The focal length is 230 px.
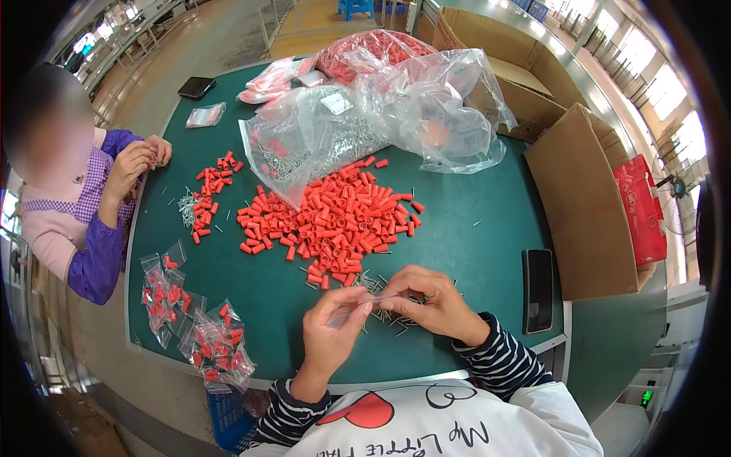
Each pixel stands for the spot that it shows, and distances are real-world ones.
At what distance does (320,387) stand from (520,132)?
0.629 meters

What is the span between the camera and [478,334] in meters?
0.248

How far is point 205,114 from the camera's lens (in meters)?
0.441

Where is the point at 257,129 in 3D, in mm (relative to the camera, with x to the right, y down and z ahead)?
(-174, -177, 347)

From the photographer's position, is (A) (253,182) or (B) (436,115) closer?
(B) (436,115)

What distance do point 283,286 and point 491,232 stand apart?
0.373 metres

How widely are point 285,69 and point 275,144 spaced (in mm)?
213

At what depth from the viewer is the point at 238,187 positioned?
0.395 m

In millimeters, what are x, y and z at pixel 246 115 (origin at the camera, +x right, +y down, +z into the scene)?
(-259, -270, 445)

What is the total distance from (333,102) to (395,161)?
157 millimetres

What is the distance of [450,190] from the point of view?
40.0cm

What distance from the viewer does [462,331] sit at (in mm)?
247

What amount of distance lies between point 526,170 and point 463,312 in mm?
382

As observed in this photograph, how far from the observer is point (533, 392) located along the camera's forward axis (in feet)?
0.642

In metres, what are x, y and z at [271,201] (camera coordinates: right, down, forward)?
(-0.150, -0.053, 0.378)

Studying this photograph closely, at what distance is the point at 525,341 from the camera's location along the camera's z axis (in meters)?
0.315

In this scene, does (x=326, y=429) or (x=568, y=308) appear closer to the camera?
(x=326, y=429)

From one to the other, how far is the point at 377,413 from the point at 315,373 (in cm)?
9.4

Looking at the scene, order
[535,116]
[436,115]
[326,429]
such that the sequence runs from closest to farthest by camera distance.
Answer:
[326,429], [436,115], [535,116]

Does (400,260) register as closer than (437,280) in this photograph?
No

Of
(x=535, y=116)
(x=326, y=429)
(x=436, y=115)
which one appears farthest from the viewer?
(x=535, y=116)

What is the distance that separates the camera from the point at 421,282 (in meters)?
0.259

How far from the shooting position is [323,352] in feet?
0.826
